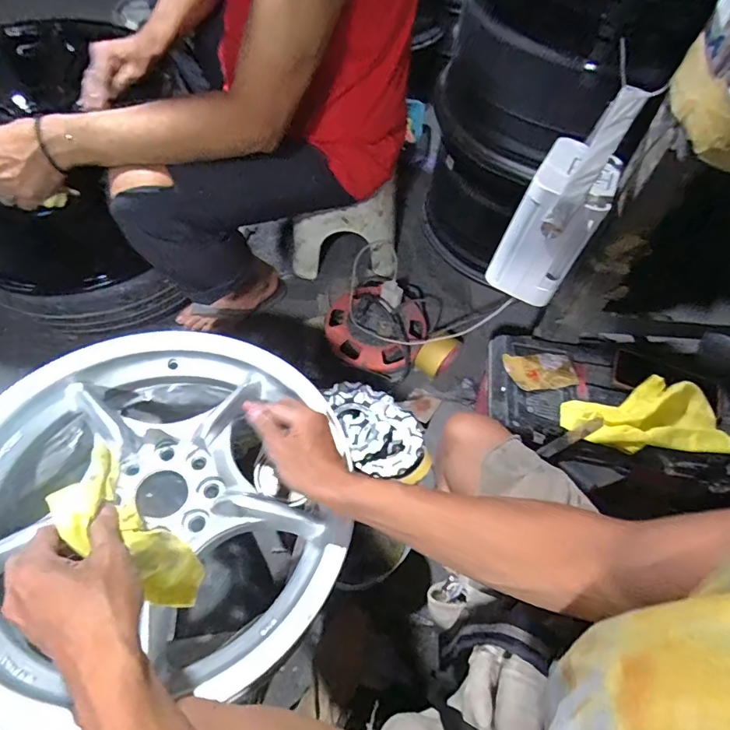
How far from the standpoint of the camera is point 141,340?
0.575m

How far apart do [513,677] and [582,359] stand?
525 millimetres

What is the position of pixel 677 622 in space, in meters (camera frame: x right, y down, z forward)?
(0.168, 0.139, 0.243)

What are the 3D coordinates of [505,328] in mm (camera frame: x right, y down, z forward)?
(317, -82, 1017)

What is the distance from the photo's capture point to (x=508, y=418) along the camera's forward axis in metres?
0.685

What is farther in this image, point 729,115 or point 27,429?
point 27,429

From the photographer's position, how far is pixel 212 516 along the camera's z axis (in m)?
0.479

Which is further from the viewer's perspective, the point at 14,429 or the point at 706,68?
the point at 14,429

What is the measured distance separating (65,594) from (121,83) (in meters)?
0.797

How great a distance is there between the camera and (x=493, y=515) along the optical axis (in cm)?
39.2

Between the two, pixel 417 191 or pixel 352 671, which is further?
pixel 417 191

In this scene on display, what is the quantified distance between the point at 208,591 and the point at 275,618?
16.8 centimetres

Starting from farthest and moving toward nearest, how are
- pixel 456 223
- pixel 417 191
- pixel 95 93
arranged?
pixel 417 191 → pixel 456 223 → pixel 95 93

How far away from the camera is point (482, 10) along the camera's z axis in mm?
682

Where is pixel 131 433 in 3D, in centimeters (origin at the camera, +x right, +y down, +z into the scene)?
(-26.4, 7.8, 50.9)

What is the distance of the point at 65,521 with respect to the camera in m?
0.357

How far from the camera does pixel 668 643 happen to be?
23.9 centimetres

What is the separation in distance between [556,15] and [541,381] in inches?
20.16

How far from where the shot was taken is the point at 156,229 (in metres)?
0.613

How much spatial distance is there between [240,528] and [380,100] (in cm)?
64.3

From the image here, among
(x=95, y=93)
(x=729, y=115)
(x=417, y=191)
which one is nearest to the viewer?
(x=729, y=115)

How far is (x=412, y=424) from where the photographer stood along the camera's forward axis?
2.746ft

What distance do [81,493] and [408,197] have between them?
3.272 ft
